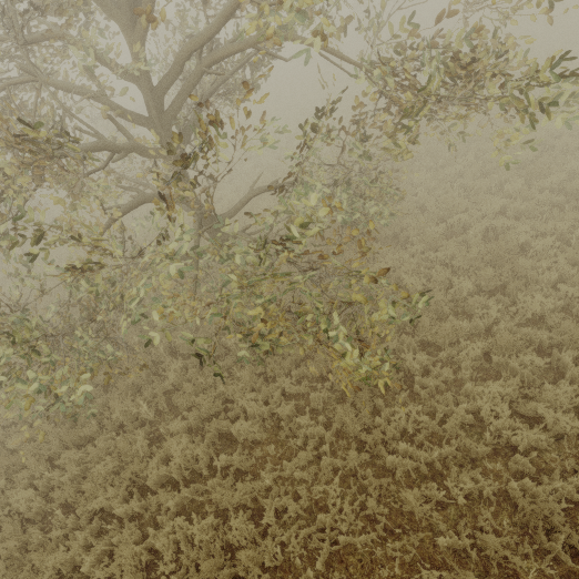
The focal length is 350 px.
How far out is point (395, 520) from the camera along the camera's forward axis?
553 centimetres

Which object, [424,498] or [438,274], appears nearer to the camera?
[424,498]

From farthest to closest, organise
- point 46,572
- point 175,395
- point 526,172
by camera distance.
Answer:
point 526,172
point 175,395
point 46,572

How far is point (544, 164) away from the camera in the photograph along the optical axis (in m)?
11.5

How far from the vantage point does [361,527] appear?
5.35m

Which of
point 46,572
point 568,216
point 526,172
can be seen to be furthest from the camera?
point 526,172

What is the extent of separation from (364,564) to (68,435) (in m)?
6.68

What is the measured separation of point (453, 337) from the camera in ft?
24.6

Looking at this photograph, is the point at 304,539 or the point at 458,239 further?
the point at 458,239

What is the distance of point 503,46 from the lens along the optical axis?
470 cm

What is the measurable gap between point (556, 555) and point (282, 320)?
4911mm

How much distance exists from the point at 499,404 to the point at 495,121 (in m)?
12.2

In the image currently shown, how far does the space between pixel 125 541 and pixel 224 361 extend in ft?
12.9

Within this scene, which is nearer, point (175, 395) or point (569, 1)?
point (175, 395)

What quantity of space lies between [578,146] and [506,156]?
9305mm

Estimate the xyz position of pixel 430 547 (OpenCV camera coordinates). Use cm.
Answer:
(208, 383, 519)

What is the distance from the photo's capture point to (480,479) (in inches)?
220

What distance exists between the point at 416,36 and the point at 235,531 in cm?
829

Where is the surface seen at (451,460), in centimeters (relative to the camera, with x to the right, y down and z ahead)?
(272, 291, 602)

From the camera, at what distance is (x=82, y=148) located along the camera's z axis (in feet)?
18.2

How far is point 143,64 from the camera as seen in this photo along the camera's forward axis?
567cm

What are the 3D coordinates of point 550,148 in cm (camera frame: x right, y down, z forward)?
(844, -455, 1236)

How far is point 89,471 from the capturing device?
23.8 ft
